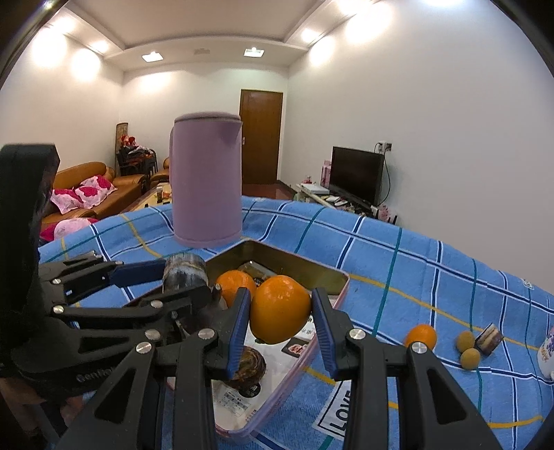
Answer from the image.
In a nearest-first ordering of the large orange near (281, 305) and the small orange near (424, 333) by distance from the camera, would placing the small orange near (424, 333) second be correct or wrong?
Correct.
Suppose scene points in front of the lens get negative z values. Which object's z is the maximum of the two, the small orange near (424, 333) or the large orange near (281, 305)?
The large orange.
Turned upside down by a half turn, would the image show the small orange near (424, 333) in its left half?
Yes.
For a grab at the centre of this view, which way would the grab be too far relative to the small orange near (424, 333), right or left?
Left.
